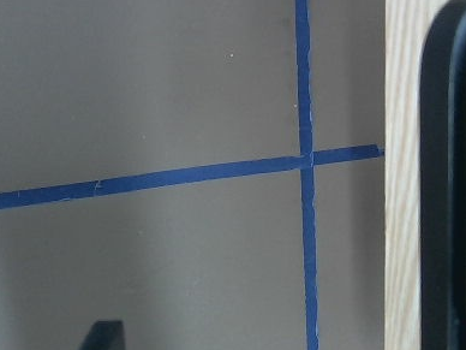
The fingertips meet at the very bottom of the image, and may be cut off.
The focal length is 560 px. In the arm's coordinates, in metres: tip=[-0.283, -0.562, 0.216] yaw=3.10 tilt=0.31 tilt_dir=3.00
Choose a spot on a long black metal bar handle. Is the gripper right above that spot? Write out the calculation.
Long black metal bar handle: at (462, 22)
Going straight down, the gripper lands at: (176, 185)
Gap right in the picture ≈ 0.030 m
Gap up in the picture ≈ 0.083 m
Picture right, in the arm's axes = (cos(yaw), sin(yaw)) = (cos(3.10), sin(3.10)) = (-0.999, 0.042)
Picture up, in the arm's axes = (-sin(yaw), cos(yaw)) = (-0.042, -0.999)
Move = gap right · picture right + gap up · picture up = 0.030 · (-0.999, 0.042) + 0.083 · (-0.042, -0.999) = (-0.033, -0.082) m
Target = tip + move = (-0.283, -0.562) + (-0.033, -0.082) = (-0.316, -0.644) m
Length of the move = √((-0.033)² + (-0.082)²) = 0.088 m
Lined up (within 0.02 m)? 0.088 ≥ 0.02, so no
